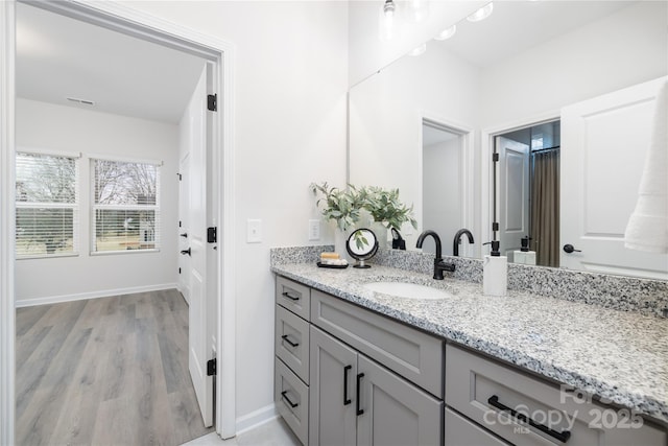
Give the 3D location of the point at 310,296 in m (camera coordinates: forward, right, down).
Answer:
(1.34, -0.11, 0.33)

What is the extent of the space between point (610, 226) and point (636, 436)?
71 cm

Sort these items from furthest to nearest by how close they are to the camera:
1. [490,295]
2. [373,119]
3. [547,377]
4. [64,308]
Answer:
[64,308] > [373,119] > [490,295] > [547,377]

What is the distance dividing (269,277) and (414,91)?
1313 millimetres

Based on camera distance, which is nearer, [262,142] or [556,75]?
[556,75]

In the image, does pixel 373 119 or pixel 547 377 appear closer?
pixel 547 377

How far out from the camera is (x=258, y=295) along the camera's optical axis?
164 centimetres

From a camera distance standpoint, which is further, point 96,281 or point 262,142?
point 96,281

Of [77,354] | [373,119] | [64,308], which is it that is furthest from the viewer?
[64,308]

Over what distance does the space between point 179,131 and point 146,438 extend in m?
4.35

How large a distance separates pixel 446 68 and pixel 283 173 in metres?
1.01

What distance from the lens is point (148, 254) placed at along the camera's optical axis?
4633mm

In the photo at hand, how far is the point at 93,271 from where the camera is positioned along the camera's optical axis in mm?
4234

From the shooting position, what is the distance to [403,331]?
877 mm

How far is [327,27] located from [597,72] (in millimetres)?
1508

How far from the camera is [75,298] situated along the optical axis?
409 cm

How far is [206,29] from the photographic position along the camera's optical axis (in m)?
1.46

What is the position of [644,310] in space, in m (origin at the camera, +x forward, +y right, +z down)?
(0.86, 0.91, 0.26)

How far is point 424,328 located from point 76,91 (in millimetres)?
4692

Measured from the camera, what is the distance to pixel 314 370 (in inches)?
51.1

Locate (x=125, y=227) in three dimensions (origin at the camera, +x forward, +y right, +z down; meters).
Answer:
(4.54, -3.20, 0.06)

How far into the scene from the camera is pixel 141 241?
4641 mm

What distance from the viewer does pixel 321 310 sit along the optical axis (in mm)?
1271
